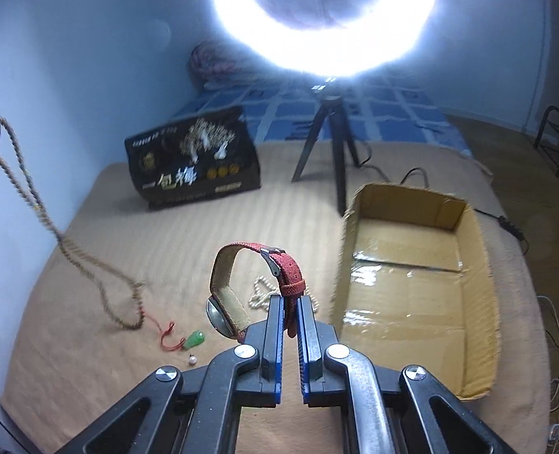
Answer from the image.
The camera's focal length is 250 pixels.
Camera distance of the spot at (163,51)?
about 76.4 cm

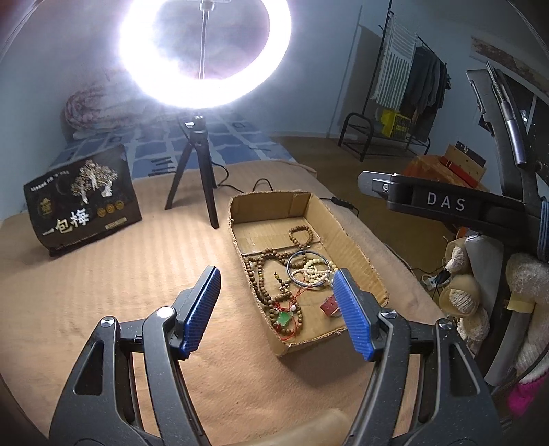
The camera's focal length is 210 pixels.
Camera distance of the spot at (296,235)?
about 39.0 cm

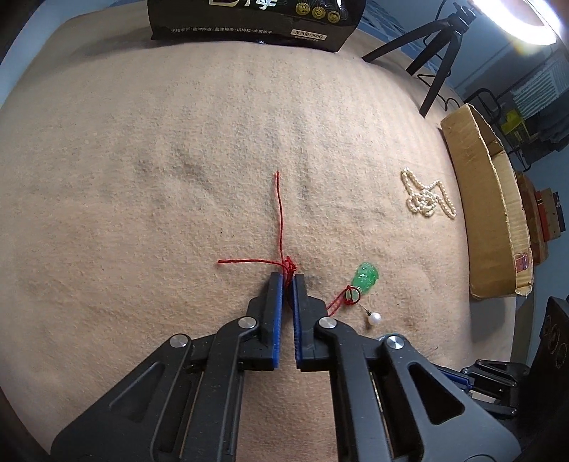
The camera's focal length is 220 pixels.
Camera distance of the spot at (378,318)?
about 12.7 cm

